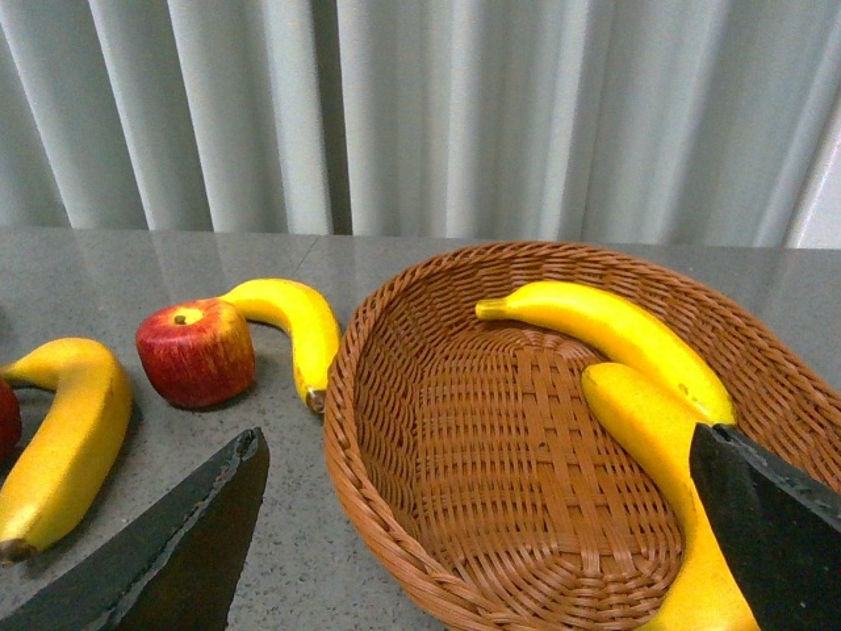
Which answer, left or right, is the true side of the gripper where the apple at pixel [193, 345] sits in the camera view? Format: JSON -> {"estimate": "left"}
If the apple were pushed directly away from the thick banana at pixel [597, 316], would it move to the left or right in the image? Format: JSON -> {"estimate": "left"}
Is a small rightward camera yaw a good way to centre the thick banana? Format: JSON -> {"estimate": "yes"}
